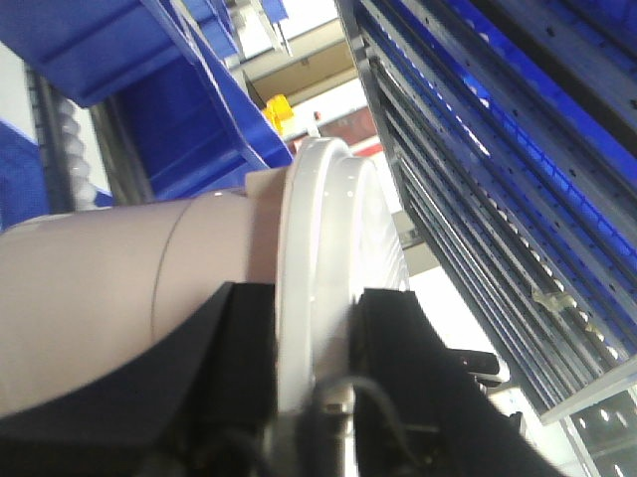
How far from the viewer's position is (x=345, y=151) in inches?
5.44

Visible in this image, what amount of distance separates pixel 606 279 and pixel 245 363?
0.666 m

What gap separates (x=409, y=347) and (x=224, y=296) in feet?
0.131

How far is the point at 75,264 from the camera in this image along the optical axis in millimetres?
151

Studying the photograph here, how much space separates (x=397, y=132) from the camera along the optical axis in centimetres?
135.3

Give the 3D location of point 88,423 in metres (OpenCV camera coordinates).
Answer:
(-0.027, 0.026, 0.061)

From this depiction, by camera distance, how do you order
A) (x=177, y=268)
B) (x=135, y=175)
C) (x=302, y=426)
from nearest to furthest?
(x=302, y=426) < (x=177, y=268) < (x=135, y=175)

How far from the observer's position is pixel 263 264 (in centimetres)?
13.8

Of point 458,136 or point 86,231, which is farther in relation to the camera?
point 458,136

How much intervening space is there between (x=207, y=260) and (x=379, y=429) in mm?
76

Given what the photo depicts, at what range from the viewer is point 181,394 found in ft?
0.232

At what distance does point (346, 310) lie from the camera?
107mm

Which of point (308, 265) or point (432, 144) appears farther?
point (432, 144)

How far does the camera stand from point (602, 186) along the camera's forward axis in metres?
0.497

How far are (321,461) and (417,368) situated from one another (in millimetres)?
32

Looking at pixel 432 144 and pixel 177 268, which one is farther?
pixel 432 144

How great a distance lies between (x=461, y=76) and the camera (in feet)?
2.497

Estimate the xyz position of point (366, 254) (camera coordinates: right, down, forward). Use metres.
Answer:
(0.016, 0.010, 0.131)

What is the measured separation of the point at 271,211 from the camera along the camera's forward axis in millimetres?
156

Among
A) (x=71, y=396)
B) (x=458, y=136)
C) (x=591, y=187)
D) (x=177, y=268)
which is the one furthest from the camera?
(x=458, y=136)

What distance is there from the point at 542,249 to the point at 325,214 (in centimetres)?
77.8

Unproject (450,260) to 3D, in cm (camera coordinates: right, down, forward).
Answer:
(42.6, 13.3, 147.3)

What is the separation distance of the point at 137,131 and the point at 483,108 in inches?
19.81
